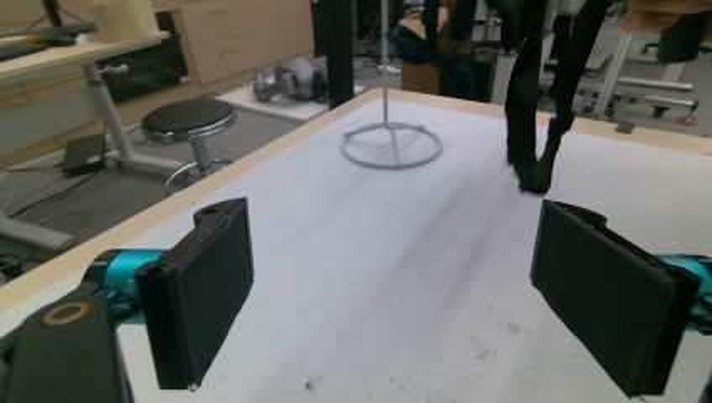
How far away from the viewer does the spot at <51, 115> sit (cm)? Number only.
153.1

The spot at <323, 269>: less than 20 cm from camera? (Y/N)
N

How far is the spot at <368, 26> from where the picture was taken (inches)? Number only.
135.3

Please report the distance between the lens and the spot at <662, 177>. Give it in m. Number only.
0.413

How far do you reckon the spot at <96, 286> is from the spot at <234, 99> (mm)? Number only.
2771

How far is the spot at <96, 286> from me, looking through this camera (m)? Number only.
0.074

